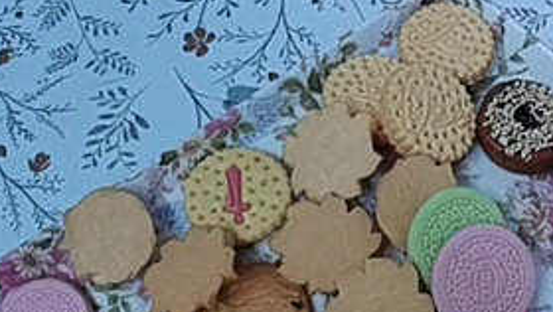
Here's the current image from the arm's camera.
What's the distance from my viewpoint to the golden cookie at pixel (x=330, y=156)?
a: 61.2 cm
b: 28.2 cm
c: 287.7 cm
d: 132.7 cm
b
the golden cookie at pixel (x=330, y=156) broader than 7 cm
a: Yes
b: No
b
